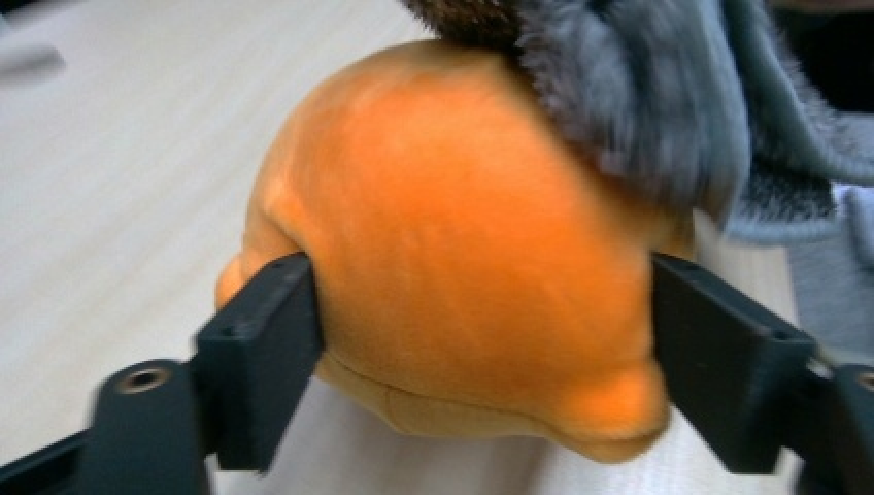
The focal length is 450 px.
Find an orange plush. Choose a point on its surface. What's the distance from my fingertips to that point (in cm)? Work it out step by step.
Where the fingertips would meet: pixel (475, 277), depth ≈ 11.4 cm
Orange plush: pixel (477, 244), depth ≈ 7.4 cm
Forward = object depth - fingertip depth = 7.4 - 11.4 = -4.0 cm
Right of the fingertips ≈ -0.3 cm
Down from the fingertips ≈ -0.8 cm
Total distance = √(forward² + right² + down²) = √((-4.0)² + (-0.3)² + (-0.8)²) = 4.1 cm
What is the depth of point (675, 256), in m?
0.092
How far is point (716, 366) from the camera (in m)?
0.070
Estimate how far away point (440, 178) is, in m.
0.075
